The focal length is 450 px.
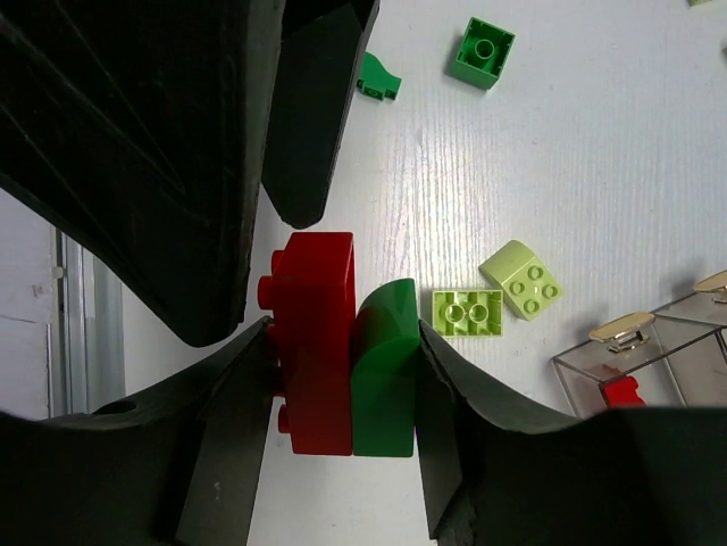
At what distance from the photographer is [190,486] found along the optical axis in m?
0.071

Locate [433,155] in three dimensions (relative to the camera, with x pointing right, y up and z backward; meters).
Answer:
(0.049, 0.088, -0.313)

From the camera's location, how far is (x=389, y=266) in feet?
1.031

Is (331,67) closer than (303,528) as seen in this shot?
Yes

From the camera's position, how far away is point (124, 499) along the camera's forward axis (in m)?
0.057

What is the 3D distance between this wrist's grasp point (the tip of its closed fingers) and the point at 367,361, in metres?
0.030

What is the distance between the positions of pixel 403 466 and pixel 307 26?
285 millimetres

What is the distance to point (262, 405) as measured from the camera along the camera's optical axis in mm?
121

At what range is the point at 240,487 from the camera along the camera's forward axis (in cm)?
10.1

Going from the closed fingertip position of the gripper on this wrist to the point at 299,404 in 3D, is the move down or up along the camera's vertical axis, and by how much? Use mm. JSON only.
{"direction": "down", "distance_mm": 20}

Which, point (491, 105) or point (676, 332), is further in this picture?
point (491, 105)

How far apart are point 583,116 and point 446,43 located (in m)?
0.111

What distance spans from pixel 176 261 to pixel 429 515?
8.1 cm

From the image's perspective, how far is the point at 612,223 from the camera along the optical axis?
32.0cm

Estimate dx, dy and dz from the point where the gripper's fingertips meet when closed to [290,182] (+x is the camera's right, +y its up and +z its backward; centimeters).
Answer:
(-1.9, 5.0, -0.5)

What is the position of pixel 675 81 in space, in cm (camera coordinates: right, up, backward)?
(22.6, 14.4, -31.9)

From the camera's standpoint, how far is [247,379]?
0.105 m

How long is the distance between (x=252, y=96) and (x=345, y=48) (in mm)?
76

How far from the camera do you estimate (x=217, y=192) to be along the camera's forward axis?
0.078 meters

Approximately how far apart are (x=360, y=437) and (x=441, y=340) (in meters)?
0.040

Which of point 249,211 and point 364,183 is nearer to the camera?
point 249,211

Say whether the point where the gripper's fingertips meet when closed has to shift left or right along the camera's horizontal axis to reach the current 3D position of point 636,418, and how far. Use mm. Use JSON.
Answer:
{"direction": "right", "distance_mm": 27}

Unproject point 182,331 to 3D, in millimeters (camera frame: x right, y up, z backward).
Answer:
(-40, -11, -97)

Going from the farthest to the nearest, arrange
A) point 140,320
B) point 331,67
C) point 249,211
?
point 140,320 > point 331,67 > point 249,211

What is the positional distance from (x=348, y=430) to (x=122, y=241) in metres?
0.083

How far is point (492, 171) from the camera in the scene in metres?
0.316

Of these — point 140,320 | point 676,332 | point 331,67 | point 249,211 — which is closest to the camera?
point 249,211
